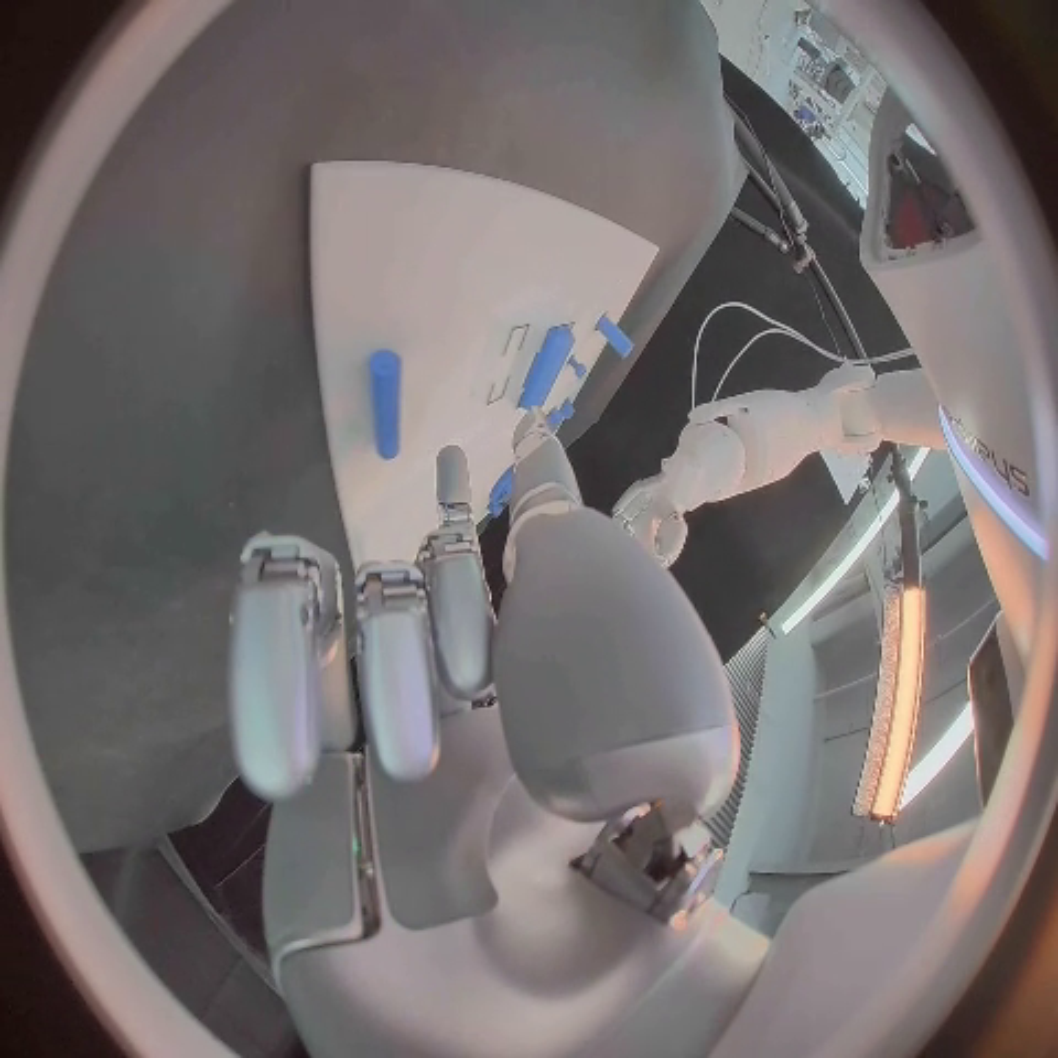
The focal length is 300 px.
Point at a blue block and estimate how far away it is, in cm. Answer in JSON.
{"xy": [386, 402], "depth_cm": 12.0}
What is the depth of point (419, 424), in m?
0.178
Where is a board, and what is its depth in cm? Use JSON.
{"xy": [439, 243], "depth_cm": 10.0}
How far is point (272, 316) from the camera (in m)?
0.069
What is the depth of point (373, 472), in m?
0.171
